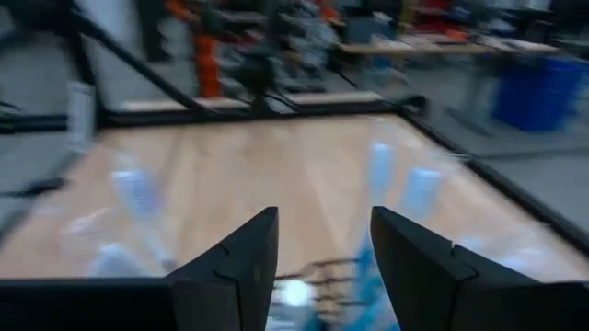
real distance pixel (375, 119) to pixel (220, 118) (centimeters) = 38.4
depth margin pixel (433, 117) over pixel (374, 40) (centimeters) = 77.3
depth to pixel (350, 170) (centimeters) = 54.0
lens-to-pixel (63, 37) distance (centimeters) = 56.5
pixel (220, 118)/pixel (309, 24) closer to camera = pixel (220, 118)
